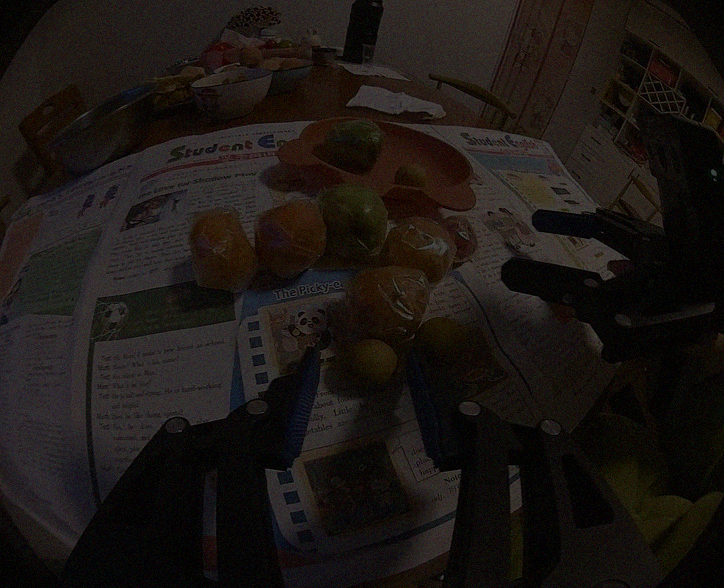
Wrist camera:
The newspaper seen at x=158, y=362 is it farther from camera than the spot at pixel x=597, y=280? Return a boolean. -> True
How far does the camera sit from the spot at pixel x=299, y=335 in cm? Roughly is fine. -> About 14 centimeters.
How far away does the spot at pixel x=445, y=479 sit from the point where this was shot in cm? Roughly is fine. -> It's 10 centimeters away.
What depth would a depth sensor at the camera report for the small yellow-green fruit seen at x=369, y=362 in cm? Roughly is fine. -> It's about 11 centimeters away.
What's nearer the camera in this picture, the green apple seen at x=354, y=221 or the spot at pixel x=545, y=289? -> It looks like the spot at pixel x=545, y=289 is nearer.
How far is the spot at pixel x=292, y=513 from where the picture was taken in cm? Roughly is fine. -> Looks like 9 centimeters.
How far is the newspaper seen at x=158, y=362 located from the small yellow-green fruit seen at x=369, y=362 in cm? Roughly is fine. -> Close to 11 centimeters.
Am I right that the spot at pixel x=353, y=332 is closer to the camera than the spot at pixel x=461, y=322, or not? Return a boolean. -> True
